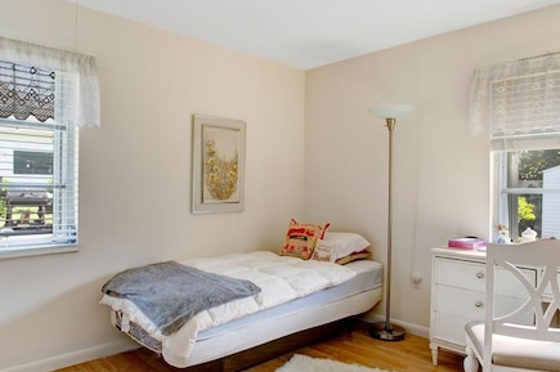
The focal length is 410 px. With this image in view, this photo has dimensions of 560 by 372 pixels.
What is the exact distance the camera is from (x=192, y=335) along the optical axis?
2194mm

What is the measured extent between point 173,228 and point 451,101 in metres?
2.43

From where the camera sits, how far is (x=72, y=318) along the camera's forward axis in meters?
2.71

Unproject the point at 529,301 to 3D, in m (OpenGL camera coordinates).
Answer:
(1.15, -0.54, -1.92)

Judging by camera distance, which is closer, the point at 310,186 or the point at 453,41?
the point at 453,41

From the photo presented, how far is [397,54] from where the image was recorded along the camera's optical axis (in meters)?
3.56

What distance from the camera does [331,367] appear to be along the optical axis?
2.70 m

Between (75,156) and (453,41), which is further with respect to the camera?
(453,41)

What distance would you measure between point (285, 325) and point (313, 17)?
7.14ft

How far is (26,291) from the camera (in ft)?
8.27

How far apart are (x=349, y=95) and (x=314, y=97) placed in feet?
1.48

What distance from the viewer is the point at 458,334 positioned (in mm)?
2761

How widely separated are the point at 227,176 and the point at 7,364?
6.74ft

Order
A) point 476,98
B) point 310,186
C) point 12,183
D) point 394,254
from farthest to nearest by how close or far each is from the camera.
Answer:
1. point 310,186
2. point 394,254
3. point 476,98
4. point 12,183

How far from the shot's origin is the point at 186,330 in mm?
2210

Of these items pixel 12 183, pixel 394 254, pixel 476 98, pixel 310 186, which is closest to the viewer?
pixel 12 183

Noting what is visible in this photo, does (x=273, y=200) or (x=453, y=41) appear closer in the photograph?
(x=453, y=41)

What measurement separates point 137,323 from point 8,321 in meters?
0.80

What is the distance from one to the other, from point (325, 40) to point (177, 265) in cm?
219

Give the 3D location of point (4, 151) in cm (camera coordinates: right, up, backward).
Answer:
(-171, 22, -249)

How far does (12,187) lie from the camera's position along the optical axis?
2.51 meters

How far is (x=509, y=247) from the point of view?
6.27 feet

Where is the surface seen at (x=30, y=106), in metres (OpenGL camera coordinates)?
(-1.59, 0.51, -2.55)
